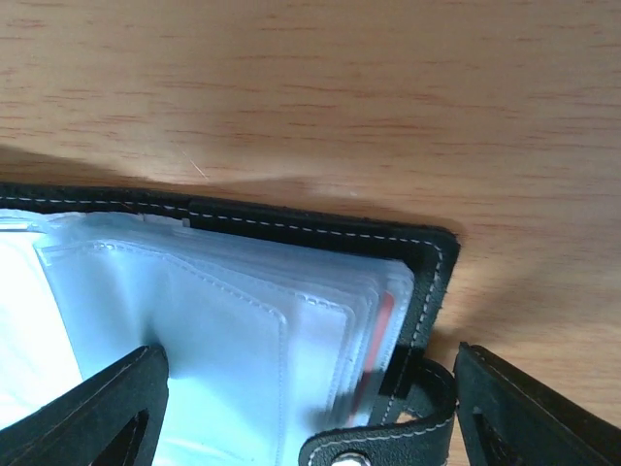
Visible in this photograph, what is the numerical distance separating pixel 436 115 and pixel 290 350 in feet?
0.18

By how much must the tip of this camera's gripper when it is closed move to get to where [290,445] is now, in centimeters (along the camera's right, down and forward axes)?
(-0.5, 2.1, 0.2)

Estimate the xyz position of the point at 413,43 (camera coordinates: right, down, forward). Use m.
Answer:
(0.017, -0.031, 0.062)

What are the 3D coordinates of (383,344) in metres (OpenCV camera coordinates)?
(0.017, 0.026, 0.087)

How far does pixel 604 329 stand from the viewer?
0.09 metres

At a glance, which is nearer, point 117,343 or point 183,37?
point 183,37

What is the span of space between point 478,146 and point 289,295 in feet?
0.15

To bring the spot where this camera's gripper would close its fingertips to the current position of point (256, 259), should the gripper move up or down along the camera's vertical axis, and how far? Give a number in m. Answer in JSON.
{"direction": "up", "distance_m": 0.028}

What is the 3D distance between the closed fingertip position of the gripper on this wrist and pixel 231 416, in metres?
0.02

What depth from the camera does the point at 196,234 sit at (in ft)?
0.27

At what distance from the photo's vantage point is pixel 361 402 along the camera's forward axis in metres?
0.09

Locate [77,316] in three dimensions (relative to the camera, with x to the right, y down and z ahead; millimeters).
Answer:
(-55, 20, 90)

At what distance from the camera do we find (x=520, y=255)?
83 mm

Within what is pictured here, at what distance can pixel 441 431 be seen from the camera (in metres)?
0.08

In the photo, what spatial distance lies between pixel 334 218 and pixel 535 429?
1.99 inches

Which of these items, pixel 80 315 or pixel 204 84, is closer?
pixel 204 84

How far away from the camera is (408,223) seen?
8.1 cm

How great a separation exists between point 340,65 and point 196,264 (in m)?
0.05

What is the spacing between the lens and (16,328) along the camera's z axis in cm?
9.8

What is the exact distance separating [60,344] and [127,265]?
0.04 metres

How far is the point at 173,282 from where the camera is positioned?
0.08 m

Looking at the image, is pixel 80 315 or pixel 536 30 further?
pixel 80 315

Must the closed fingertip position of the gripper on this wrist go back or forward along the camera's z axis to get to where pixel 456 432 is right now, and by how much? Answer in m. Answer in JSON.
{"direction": "forward", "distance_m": 0.025}

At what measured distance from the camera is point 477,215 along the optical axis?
78 millimetres

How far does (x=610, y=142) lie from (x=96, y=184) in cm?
10.2
